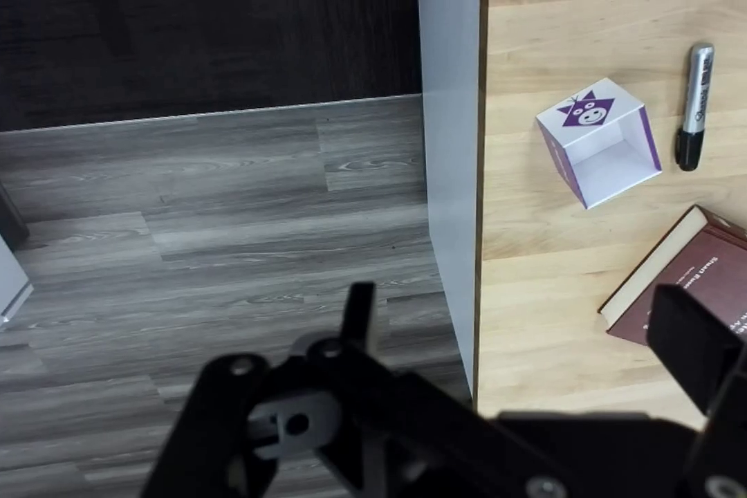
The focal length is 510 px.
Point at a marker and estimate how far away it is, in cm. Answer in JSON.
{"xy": [696, 106], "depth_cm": 53.5}
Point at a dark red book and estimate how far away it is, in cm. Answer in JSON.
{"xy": [721, 270], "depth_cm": 65.4}
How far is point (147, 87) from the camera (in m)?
1.309
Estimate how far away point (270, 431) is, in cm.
11.1
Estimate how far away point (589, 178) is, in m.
0.549
